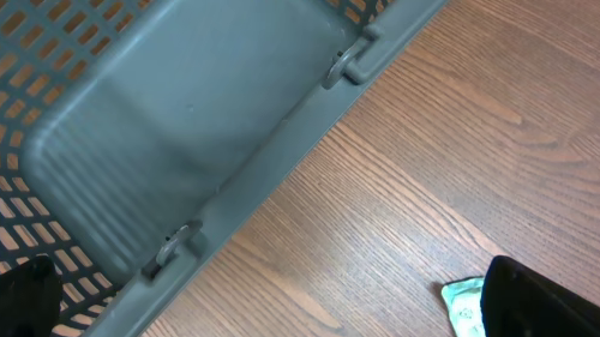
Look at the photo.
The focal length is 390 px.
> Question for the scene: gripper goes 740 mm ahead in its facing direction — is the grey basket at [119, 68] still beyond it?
nope
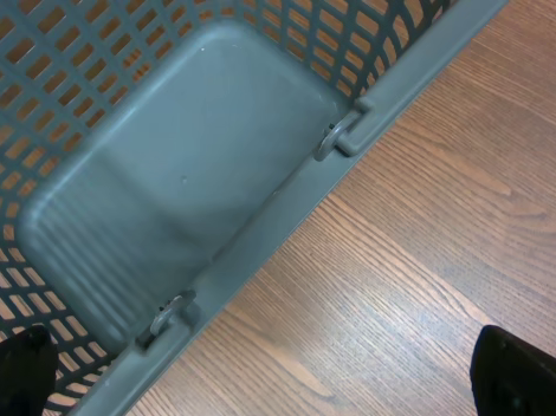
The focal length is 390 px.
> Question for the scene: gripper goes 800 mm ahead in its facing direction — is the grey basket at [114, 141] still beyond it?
nope
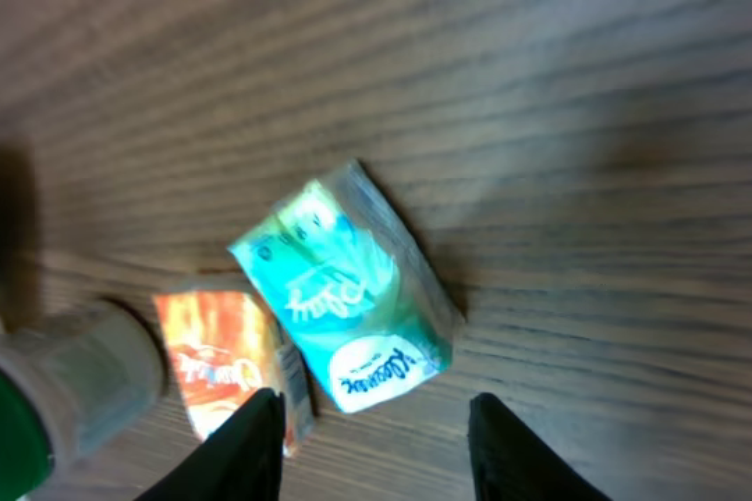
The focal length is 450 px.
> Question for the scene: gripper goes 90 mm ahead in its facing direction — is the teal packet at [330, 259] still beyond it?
nope
